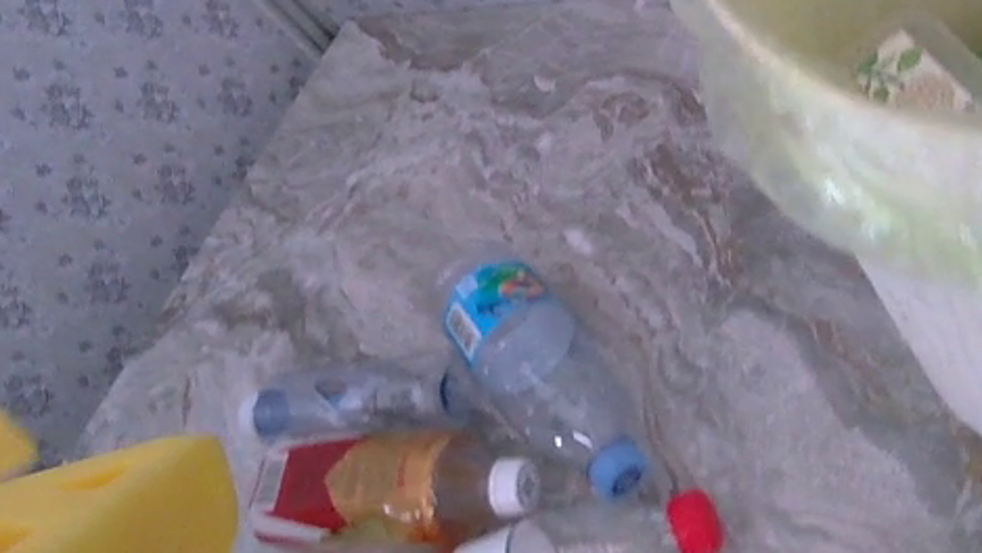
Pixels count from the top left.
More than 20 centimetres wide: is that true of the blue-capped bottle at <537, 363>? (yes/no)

No

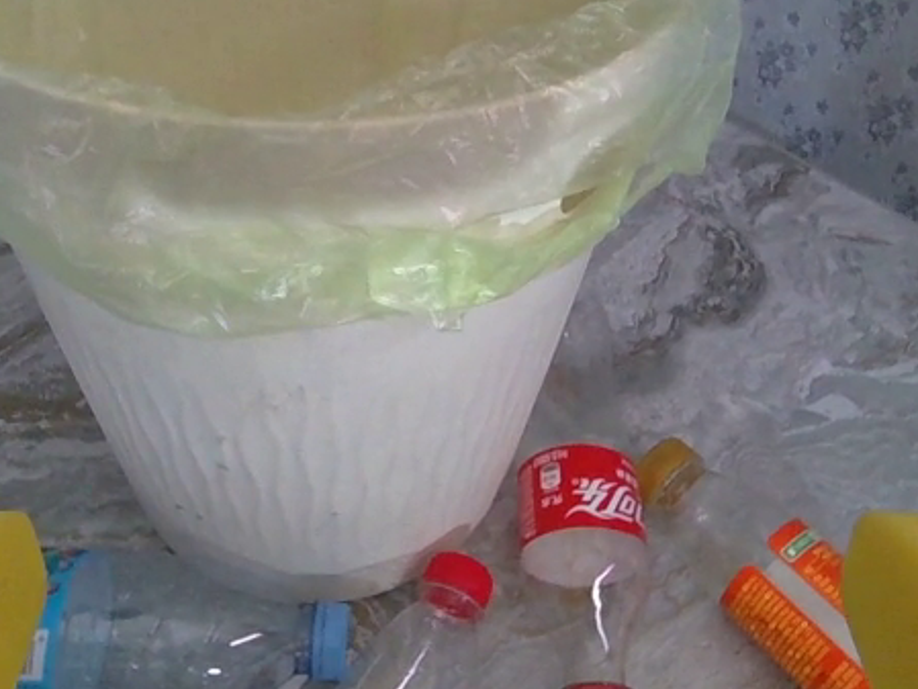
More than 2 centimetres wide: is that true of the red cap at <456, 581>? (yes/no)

Yes

